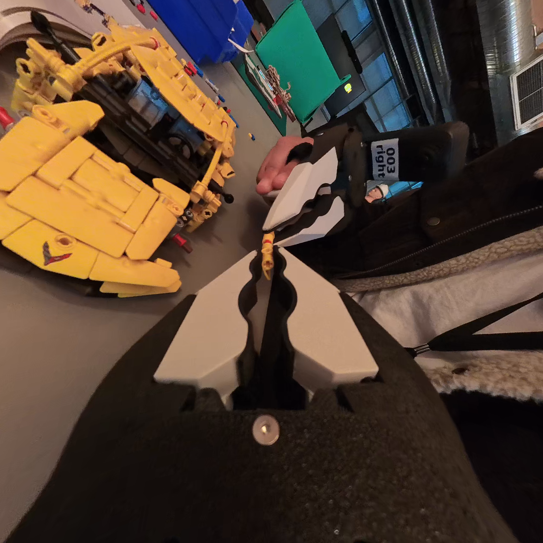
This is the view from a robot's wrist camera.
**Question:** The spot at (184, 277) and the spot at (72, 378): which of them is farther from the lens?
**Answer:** The spot at (184, 277).

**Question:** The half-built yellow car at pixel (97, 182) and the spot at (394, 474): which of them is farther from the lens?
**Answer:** The half-built yellow car at pixel (97, 182).

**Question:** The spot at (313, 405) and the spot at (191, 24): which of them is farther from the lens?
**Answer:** The spot at (191, 24).

